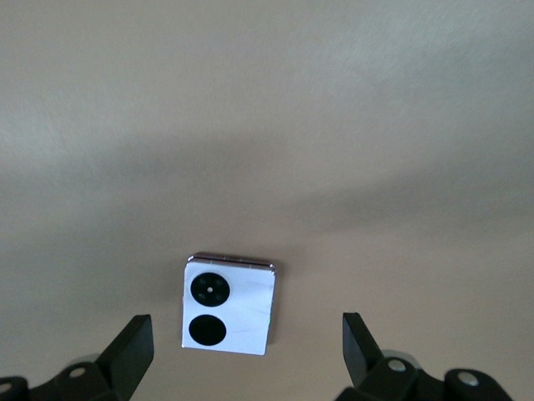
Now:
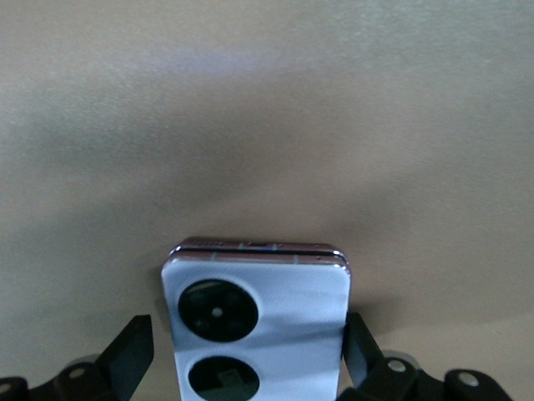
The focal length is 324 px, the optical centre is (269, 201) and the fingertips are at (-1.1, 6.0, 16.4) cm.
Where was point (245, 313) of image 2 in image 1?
[224, 291]
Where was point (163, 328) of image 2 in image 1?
[175, 303]
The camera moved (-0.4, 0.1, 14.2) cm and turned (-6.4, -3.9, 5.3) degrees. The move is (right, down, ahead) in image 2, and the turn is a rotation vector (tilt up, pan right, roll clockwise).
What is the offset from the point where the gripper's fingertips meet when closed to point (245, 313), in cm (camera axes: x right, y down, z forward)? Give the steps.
Match in image 1: (224, 291)
Lens distortion: small
With the camera's turn undone = (224, 291) rotated by (6.4, 3.9, -5.3) degrees = (254, 255)
Disparity in y = 255 - 313 = -58 px
Pixels from centre = 255 - 201 = 54 px
Depth = (focal length * move down - pixels from centre * move ahead) / disparity = (324 * 0.1 - 54 * 14.2) / (-58) = (32.4 - 766.8) / (-58) = -734.4 / (-58) = 12.7 cm
Right of the camera = (x - centre x) * depth / focal length = (245 - 269) * 12.7 / 324 = -0.9 cm
Down from the camera = (y - centre y) * depth / focal length = (313 - 201) * 12.7 / 324 = 4.4 cm
Offset = (right, down, depth) - fingertips = (-0.9, 4.4, 12.7) - (-1.1, 6.0, 16.4) = (0.2, -1.6, -3.7) cm
Is that point where the fingertips would close? no
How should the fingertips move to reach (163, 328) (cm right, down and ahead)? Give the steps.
Match in image 1: (175, 303)
Lens distortion: small
With the camera's turn undone = (175, 303) rotated by (6.4, 3.9, -5.3) degrees = (209, 270)
Disparity in y = 270 - 328 = -58 px
Pixels from centre = 270 - 201 = 69 px
Depth = (focal length * move down - pixels from centre * move ahead) / disparity = (324 * 0.1 - 69 * 14.2) / (-58) = (32.4 - 979.8) / (-58) = -947.4 / (-58) = 16.3 cm
Right of the camera = (x - centre x) * depth / focal length = (163 - 269) * 16.3 / 324 = -5.3 cm
Down from the camera = (y - centre y) * depth / focal length = (328 - 201) * 16.3 / 324 = 6.4 cm
Offset = (right, down, depth) - fingertips = (-5.3, 6.4, 16.3) - (-1.1, 6.0, 16.4) = (-4.2, 0.4, -0.1) cm
Is that point where the fingertips would close? maybe
